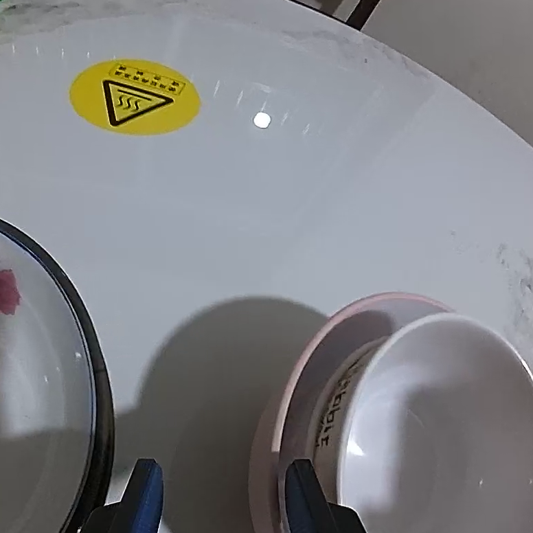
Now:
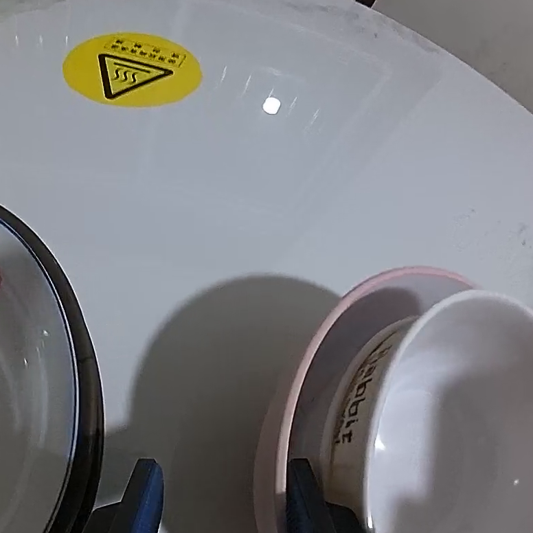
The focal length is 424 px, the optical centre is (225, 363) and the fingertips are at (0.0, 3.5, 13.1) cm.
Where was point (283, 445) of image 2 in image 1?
[275, 448]
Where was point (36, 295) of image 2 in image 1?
[54, 313]
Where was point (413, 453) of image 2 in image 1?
[385, 457]
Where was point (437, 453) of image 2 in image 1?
[407, 458]
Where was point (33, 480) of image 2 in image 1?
[49, 482]
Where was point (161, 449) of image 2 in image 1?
[162, 451]
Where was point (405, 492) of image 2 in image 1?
[376, 493]
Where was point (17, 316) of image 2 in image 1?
[36, 332]
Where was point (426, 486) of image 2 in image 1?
[395, 488]
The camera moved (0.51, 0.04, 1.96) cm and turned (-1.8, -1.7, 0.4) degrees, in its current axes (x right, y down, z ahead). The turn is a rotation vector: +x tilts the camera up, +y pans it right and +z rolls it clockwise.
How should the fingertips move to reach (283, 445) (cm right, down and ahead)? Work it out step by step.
In image 1: (275, 448)
Lens distortion: small
With the camera's turn undone = (275, 448) rotated by (1.8, 1.7, -0.4) degrees = (288, 434)
Disparity in y = 434 - 445 = -11 px
Pixels from centre = 434 - 363 = 71 px
Depth = (focal length * move down - pixels from centre * move ahead) / disparity = (424 * 0.04 - 71 * 1.96) / (-11) = (16.96 - 139.16) / (-11) = -122.2 / (-11) = 11.1 cm
Right of the camera = (x - centre x) * depth / focal length = (283 - 225) * 11.1 / 424 = 1.5 cm
Down from the camera = (y - centre y) * depth / focal length = (445 - 363) * 11.1 / 424 = 2.1 cm
Offset = (right, down, depth) - fingertips = (1.5, 2.1, 11.1) - (0.0, 3.5, 13.1) = (1.5, -1.4, -2.0) cm
Between the fingers? maybe
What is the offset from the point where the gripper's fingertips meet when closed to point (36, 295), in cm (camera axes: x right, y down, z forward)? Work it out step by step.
In image 1: (54, 313)
Lens distortion: too large to triangulate
Estimated depth ≈ 14.1 cm
Right of the camera ≈ -6.8 cm
Down from the camera ≈ -2.5 cm
Offset = (right, down, depth) - fingertips = (-6.8, -2.5, 14.1) - (0.0, 3.5, 13.1) = (-6.8, -6.0, 1.0) cm
Between the fingers? no
